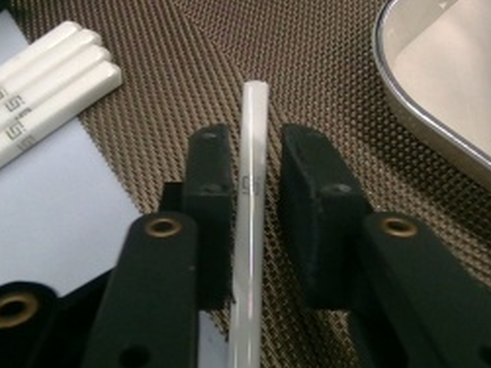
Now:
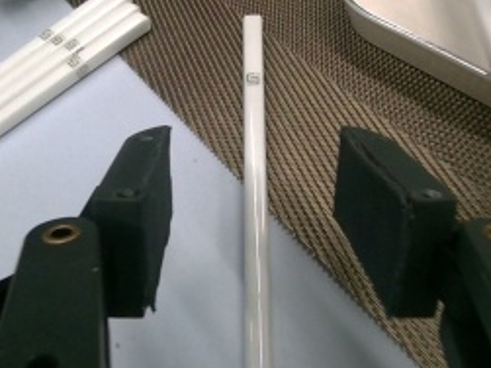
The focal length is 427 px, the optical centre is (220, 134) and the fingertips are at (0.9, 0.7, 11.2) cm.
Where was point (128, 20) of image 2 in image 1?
[91, 72]
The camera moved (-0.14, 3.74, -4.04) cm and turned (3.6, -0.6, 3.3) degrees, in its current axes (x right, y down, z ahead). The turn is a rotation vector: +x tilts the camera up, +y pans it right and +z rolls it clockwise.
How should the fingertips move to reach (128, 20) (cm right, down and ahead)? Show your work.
Same point in image 1: (91, 72)
Lens distortion: small
Corrected for the turn = (91, 72) rotated by (-3.6, 0.6, -3.3) degrees = (94, 107)
Shift in y = 107 - 20 = 87 px
Pixels from centre = 107 - 134 = -27 px
Depth = (focal length * move down - pixels from centre * move ahead) / shift = (427 * 3.74 - (-27) * (-4.04)) / 87 = (1596.98 - 109.08) / 87 = 1487.9 / 87 = 17.1 cm
Right of the camera = (x - centre x) * depth / focal length = (128 - 220) * 17.1 / 427 = -3.7 cm
Down from the camera = (y - centre y) * depth / focal length = (20 - 134) * 17.1 / 427 = -4.6 cm
Offset = (right, down, depth) - fingertips = (-3.7, -4.6, 17.1) - (0.9, 0.7, 11.2) = (-4.6, -5.3, 5.9) cm
If I closed now, would that point be between the fingertips? no
